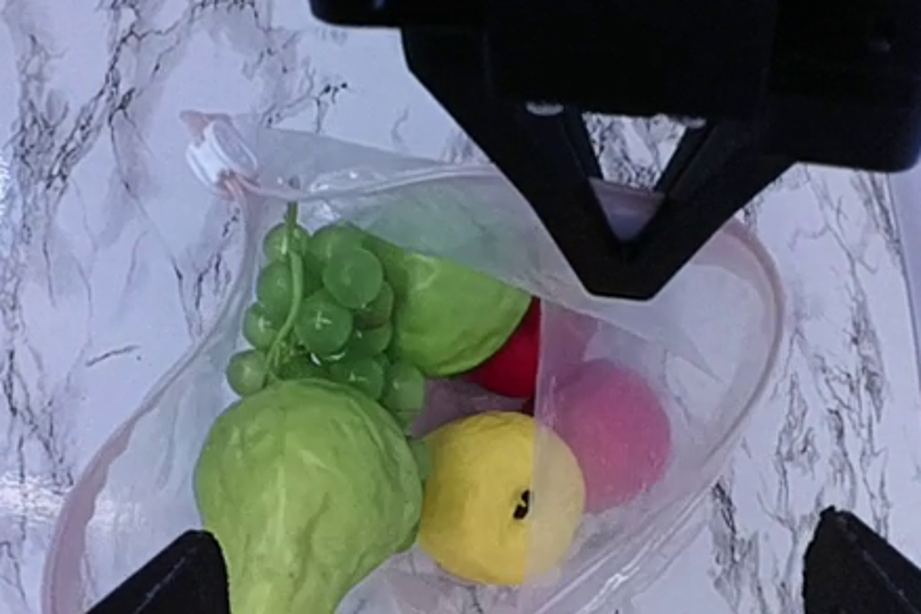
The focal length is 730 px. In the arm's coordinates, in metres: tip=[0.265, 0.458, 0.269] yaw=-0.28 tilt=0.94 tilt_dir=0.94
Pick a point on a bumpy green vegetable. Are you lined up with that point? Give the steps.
Bumpy green vegetable: at (308, 488)
Spot straight below the gripper: (348, 539)
Error right in the image ≈ -0.012 m
Error up in the image ≈ 0.013 m
Image right, in the arm's axes = (cos(yaw), sin(yaw)) = (cos(-0.28), sin(-0.28)) = (0.961, -0.276)
Image up, in the arm's axes = (-sin(yaw), cos(yaw)) = (0.276, 0.961)
Move = error right × image right + error up × image up = -0.012 × (0.961, -0.276) + 0.013 × (0.276, 0.961) = (-0.008, 0.016) m
Target = tip + move = (0.265, 0.458) + (-0.008, 0.016) = (0.257, 0.474) m
Distance to move = √((-0.008)² + 0.016²) = 0.018 m
Lined up (within 0.02 m)? 0.018 < 0.02, so yes
